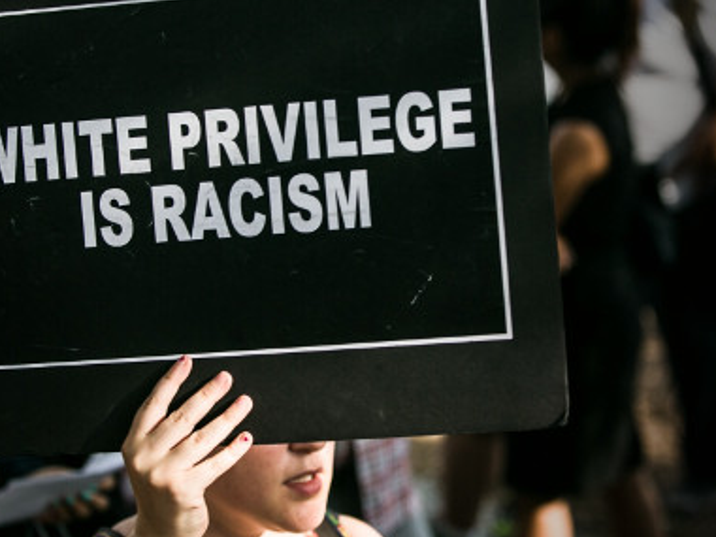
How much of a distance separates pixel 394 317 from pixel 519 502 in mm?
2320

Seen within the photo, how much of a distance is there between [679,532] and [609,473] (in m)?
1.33

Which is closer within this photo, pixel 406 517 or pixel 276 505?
pixel 276 505

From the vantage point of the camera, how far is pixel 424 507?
5.10 metres

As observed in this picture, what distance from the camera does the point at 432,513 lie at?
503 cm

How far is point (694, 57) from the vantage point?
4630 millimetres

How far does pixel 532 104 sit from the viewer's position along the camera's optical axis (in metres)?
1.42

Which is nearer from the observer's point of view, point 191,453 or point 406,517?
point 191,453

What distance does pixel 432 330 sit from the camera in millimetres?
1444

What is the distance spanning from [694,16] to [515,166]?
3.48 metres

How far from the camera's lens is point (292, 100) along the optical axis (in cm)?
146

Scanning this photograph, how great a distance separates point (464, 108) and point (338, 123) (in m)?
0.14

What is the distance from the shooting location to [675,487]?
5.16 meters

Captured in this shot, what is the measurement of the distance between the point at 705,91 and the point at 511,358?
11.4 feet

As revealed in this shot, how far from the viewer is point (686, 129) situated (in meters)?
4.66

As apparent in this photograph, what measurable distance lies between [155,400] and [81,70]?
1.28 feet

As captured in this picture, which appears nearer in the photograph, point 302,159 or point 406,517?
point 302,159

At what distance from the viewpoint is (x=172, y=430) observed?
143 cm

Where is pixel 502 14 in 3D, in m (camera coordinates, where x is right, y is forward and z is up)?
(0.16, 1.41, 0.28)

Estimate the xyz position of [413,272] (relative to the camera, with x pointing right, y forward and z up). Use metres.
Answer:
(0.06, 1.45, 0.00)

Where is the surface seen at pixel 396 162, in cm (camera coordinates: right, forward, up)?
(4, 145, 12)
